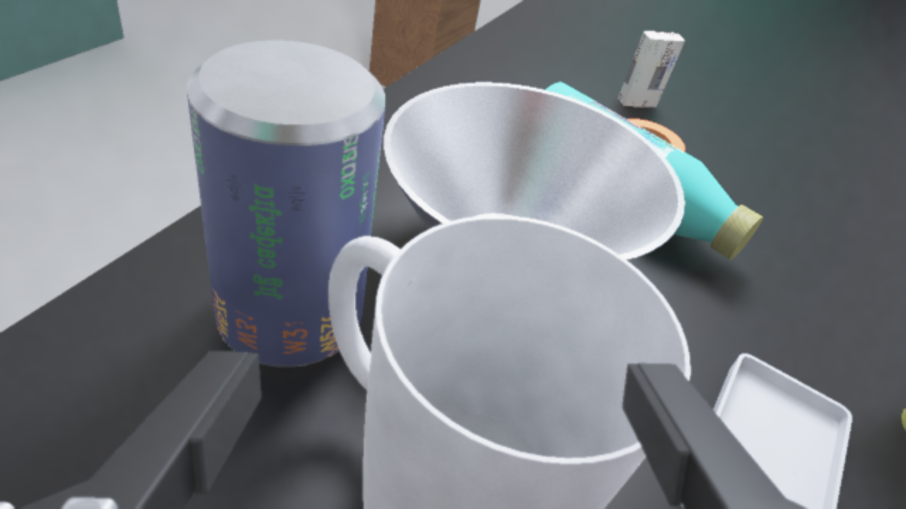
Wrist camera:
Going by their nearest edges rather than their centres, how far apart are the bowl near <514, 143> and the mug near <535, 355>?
about 3.1 cm

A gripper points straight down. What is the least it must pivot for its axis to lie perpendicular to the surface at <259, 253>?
about 90°

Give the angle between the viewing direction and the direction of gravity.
about 48°

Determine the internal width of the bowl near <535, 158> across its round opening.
about 14.4 cm

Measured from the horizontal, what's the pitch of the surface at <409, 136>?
about 59°

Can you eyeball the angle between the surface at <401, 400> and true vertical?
about 0°

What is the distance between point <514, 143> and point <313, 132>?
about 19.2 cm

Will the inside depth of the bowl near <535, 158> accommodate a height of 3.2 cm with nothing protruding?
yep

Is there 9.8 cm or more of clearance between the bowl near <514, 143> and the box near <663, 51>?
yep

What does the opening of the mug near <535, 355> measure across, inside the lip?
about 8.4 cm

